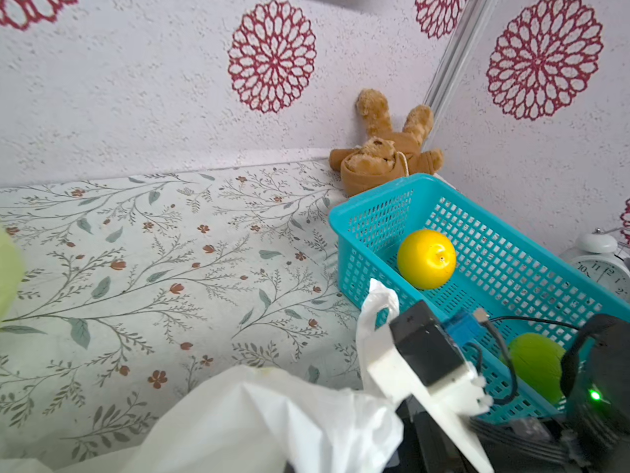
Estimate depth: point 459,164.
It's 85.7 cm away.
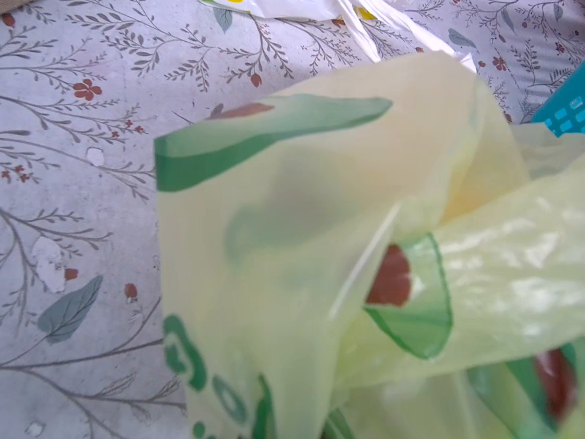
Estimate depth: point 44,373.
It's 14.5 cm away.
